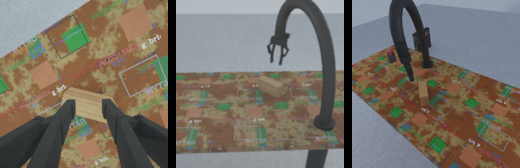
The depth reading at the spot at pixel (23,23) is 38.8 in.
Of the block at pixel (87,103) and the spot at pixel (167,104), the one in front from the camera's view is the block at pixel (87,103).
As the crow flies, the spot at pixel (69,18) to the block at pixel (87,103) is 8.7 in.
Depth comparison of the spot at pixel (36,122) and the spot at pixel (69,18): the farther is the spot at pixel (69,18).
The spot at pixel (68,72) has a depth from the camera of 11.0 in.
